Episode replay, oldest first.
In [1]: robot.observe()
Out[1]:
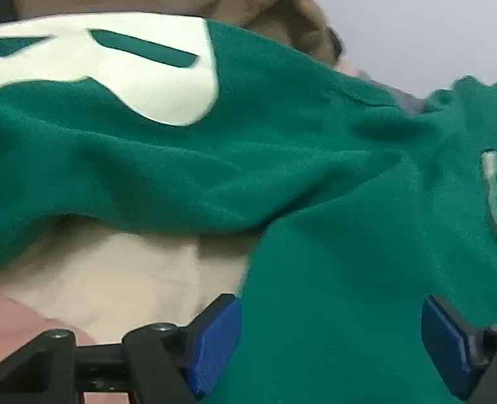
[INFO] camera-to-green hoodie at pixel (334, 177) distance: 322 mm
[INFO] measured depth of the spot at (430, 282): 279 mm
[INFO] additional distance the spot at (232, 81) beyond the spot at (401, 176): 72 mm
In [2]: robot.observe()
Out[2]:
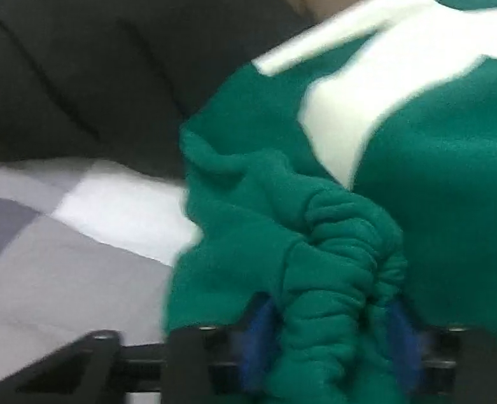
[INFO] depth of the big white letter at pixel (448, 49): 201 mm
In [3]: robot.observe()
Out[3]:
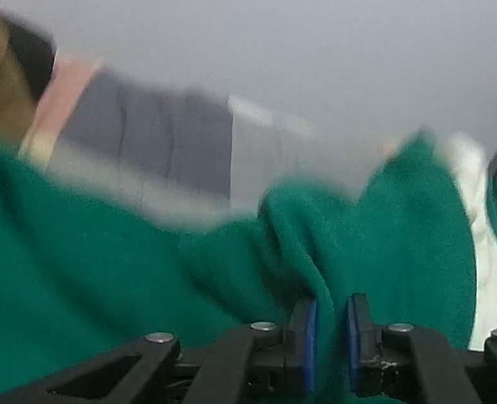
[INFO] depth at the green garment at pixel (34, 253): 243 mm
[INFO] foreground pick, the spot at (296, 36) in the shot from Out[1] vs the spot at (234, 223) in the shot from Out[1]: the spot at (234, 223) in the shot from Out[1]
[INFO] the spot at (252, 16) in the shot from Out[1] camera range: 521 mm
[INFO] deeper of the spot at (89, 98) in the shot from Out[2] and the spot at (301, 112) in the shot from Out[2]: the spot at (89, 98) in the shot from Out[2]
